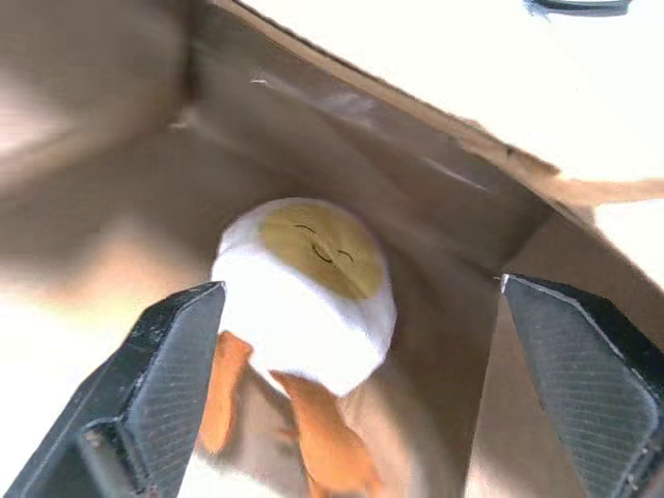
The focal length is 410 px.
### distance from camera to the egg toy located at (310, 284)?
142 mm.

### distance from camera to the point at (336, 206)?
189 mm.

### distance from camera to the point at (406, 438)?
143 mm.

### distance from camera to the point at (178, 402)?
76 mm.

